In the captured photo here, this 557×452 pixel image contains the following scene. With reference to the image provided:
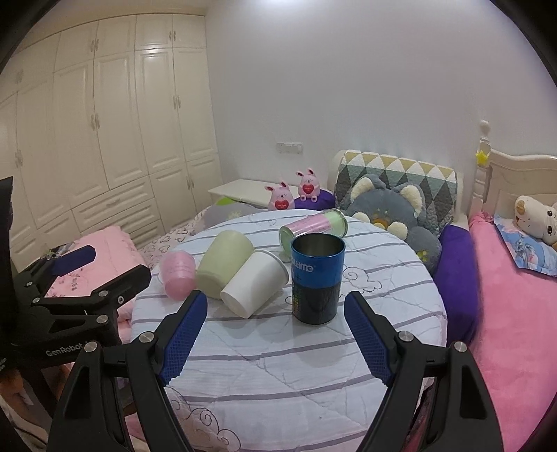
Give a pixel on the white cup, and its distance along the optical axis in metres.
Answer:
[253,283], 0.283 metres

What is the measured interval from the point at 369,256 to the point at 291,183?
134.3 centimetres

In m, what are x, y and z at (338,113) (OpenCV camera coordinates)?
(0.393, -0.770, 1.124)

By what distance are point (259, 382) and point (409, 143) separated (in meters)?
1.248

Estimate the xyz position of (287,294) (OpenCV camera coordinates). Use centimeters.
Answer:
(2.0, 8.9, 33.3)

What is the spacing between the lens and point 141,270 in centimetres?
13.2

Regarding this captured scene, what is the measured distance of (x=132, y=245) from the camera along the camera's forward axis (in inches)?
43.01

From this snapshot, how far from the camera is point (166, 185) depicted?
1.790 metres

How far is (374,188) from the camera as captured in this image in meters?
0.912

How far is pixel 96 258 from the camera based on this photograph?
31.06 inches

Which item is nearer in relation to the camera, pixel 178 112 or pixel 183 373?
pixel 183 373

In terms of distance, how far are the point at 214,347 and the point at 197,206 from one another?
80.84 inches

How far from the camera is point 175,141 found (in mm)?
1709

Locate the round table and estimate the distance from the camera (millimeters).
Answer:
[278,364], 223 millimeters

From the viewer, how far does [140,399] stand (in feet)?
0.137

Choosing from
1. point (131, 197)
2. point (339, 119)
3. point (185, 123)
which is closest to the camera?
point (339, 119)

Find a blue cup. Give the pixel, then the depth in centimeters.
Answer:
(318, 278), 23.4 centimeters

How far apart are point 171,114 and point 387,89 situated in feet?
5.803

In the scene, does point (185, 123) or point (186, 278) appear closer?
point (186, 278)

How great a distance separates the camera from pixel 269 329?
273 mm
